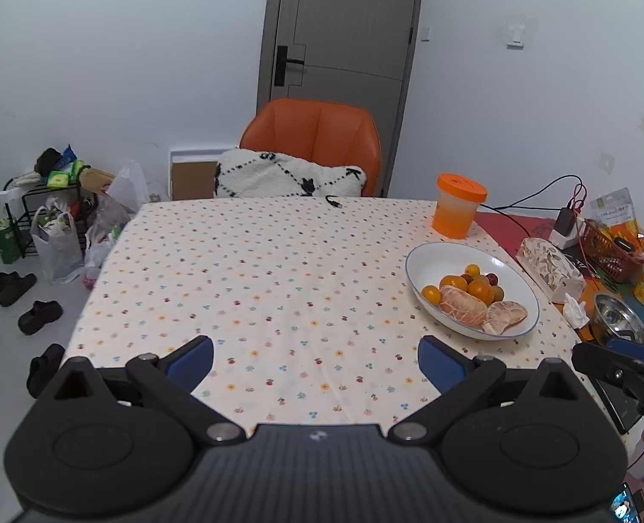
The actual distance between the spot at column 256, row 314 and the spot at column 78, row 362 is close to 28.7 cm.
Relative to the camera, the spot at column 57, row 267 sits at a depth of 127.8 cm.
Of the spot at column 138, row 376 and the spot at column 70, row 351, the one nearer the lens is the spot at column 138, row 376.
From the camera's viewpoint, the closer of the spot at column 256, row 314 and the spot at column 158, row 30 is the spot at column 256, row 314.
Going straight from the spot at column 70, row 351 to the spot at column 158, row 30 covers 171.3 cm.
